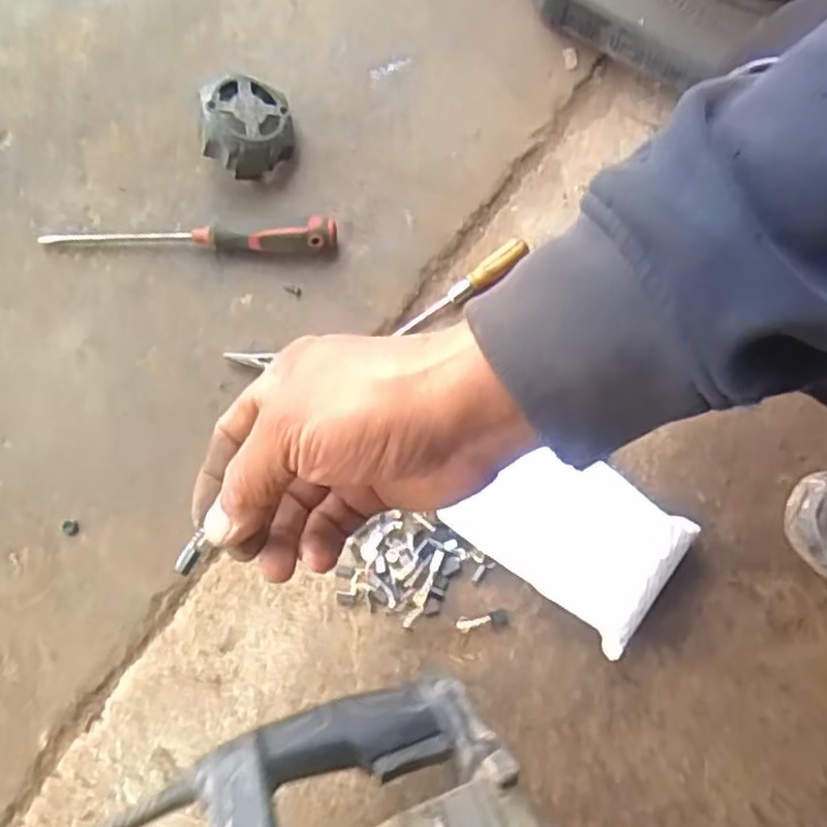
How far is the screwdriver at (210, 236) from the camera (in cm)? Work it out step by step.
Edges: (39, 236), (337, 234)
Actual size across the line of sight ≈ 26.7 cm
Size in pixels = √((337 − 39)² + (236 − 234)²) = 298 px
Focal length ≈ 770 px
Distance from the camera = focal length × actual size / size in pixels = 770 × 26.7 / 298 = 69.0 cm
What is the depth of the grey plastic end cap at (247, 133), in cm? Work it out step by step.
Edges: (246, 75), (246, 179)
Actual size across the line of sight ≈ 9.5 cm
Size in pixels = 179 − 75 = 104 px
Distance from the camera = focal length × actual size / size in pixels = 770 × 9.5 / 104 = 70.3 cm
